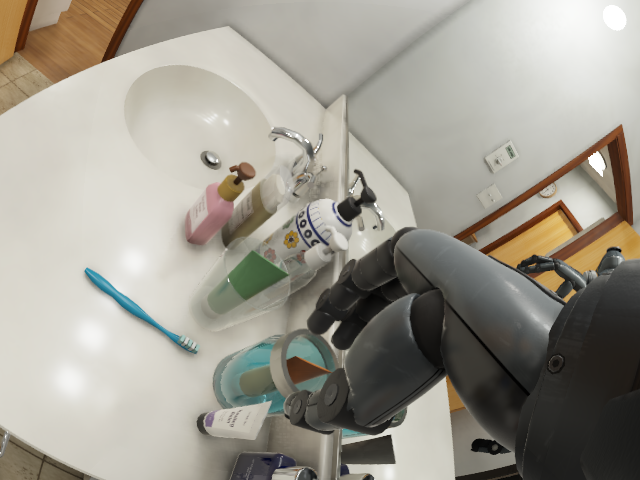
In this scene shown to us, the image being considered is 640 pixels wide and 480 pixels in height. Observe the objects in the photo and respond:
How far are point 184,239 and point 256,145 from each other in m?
0.44

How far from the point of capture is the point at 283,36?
0.98 m

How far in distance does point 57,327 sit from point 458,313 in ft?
1.10

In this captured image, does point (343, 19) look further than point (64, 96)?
Yes

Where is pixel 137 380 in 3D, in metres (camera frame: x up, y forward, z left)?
(-0.146, 0.252, 0.190)

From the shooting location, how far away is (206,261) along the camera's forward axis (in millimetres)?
402

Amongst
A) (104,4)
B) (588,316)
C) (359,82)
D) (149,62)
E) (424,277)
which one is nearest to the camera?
(588,316)

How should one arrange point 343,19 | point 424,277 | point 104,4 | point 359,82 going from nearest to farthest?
point 424,277 < point 343,19 < point 359,82 < point 104,4

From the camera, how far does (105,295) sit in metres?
0.27

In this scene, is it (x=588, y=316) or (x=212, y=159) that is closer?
(x=588, y=316)

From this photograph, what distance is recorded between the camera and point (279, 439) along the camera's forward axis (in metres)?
0.30

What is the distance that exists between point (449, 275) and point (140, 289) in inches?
13.32

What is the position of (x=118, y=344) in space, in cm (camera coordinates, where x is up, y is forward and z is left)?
(-11.0, 25.7, 21.2)

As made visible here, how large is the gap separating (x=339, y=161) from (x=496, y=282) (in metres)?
0.65

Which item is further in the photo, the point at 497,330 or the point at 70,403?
the point at 70,403

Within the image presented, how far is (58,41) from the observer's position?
3.898 feet

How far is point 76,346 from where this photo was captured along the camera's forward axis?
8.66 inches

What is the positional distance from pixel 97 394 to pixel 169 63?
67.6 centimetres

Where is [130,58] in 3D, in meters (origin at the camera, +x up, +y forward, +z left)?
(0.380, 0.468, 0.397)

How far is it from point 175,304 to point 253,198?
17.4 cm

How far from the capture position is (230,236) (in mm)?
428

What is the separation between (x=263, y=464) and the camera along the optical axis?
24.0cm

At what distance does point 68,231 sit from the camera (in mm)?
265
